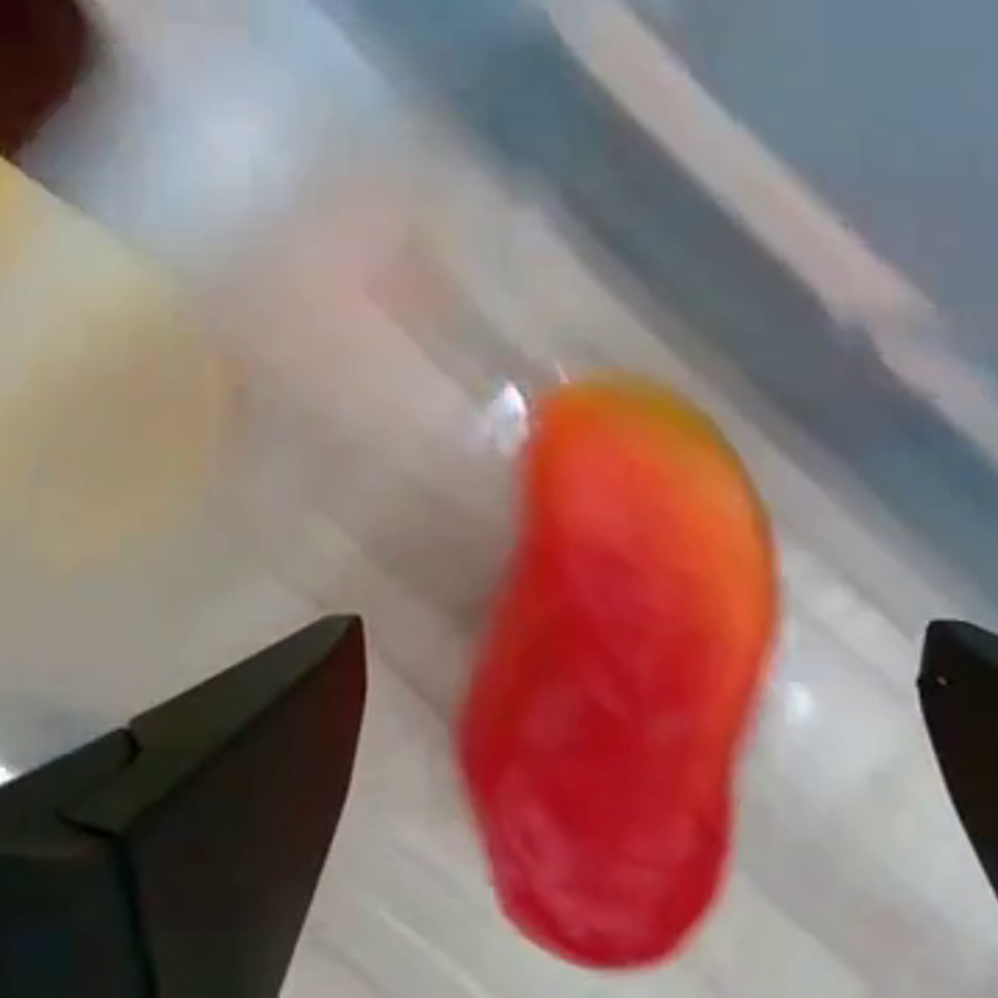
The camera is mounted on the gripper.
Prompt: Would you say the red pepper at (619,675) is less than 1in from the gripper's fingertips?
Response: no

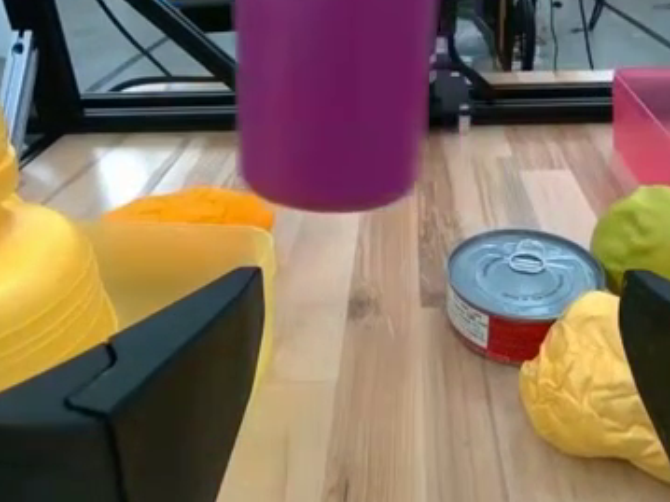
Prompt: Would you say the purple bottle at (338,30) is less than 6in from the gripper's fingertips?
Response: yes

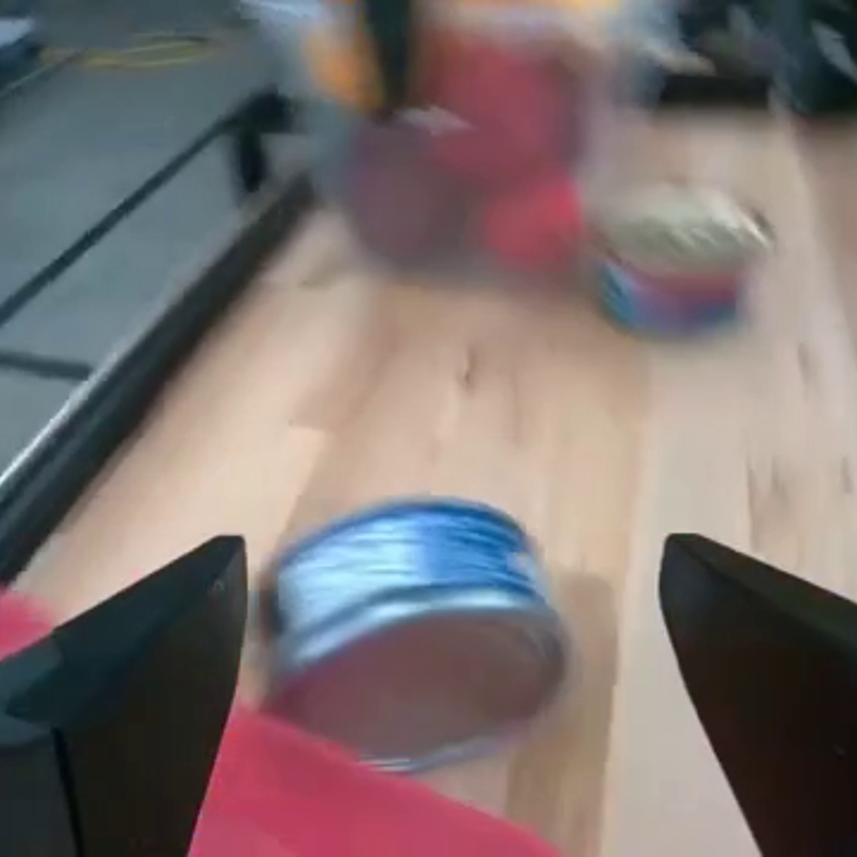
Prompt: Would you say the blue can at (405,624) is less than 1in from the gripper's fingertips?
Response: no

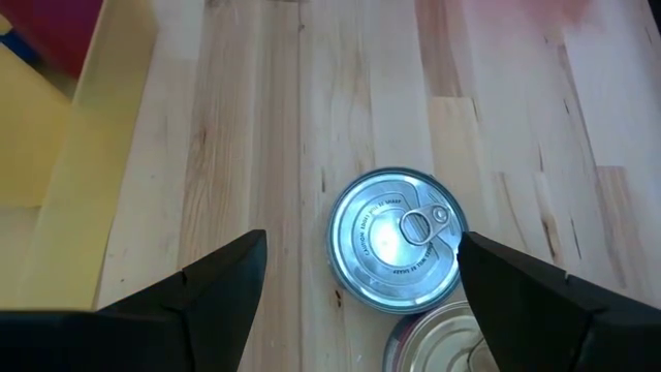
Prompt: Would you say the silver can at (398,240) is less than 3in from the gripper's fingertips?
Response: no

